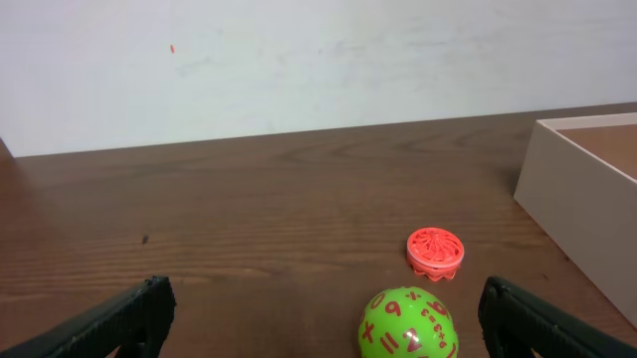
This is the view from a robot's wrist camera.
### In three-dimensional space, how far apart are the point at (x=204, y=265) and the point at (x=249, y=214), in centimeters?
Best guess: 9.0cm.

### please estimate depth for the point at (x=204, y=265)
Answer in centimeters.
Maybe 33.9cm.

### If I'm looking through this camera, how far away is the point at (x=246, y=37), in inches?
Its depth is about 20.2in.

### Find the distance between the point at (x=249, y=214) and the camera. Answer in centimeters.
40.9cm or so.

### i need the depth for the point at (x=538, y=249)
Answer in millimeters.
Depth: 323mm.

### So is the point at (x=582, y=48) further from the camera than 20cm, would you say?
Yes.

